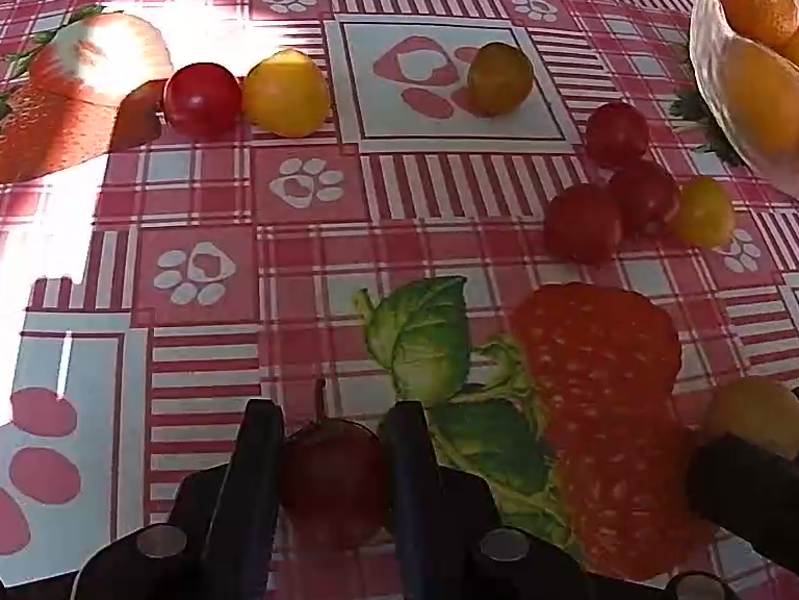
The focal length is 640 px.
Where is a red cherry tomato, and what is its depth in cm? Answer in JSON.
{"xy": [615, 133], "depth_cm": 17.1}
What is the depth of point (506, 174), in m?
0.18
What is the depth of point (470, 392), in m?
0.14
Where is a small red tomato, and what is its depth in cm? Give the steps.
Location: (580, 223)
Edges: (583, 183), (583, 264)
Size in pixels = 264 − 183 = 81 px
Physical size ≈ 2.0 cm
Depth = focal length × physical size / size in pixels = 640 × 2.0 / 81 = 15.8 cm
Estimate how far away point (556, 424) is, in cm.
13.3
